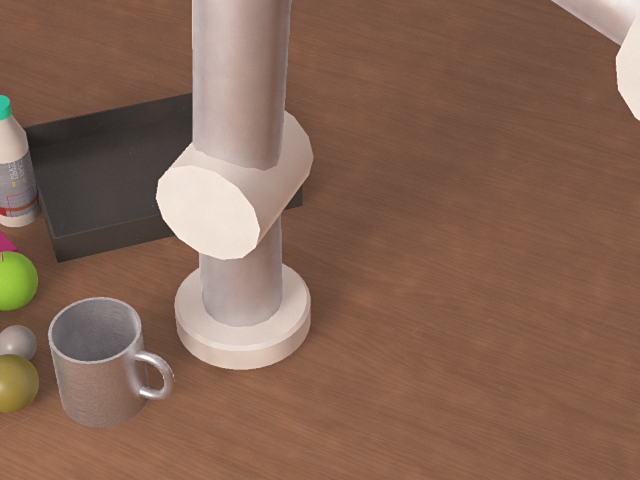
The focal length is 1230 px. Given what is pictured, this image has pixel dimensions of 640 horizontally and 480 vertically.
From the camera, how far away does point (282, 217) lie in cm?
142.3

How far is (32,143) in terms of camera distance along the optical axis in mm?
1507

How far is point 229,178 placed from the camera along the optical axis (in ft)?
3.579

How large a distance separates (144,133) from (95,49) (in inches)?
8.31

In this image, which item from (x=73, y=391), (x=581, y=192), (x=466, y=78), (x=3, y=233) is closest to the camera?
(x=73, y=391)

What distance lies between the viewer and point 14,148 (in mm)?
1339

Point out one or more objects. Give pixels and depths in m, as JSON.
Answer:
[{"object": "ball", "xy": [17, 382], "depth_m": 1.171}]

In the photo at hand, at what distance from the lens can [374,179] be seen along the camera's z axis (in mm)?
1475

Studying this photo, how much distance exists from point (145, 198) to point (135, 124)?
0.142 metres

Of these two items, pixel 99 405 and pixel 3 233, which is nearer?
pixel 99 405

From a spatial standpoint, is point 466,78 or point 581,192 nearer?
point 581,192

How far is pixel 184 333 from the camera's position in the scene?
125.0cm

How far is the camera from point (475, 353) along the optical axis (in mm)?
1267

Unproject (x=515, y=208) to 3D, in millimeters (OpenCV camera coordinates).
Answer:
(228, -37, 1437)

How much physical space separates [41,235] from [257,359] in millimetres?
325

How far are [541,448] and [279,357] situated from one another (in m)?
0.274

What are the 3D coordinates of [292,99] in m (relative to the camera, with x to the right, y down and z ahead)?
(-0.036, -0.182, 1.596)

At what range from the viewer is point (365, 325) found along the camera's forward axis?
1295 mm
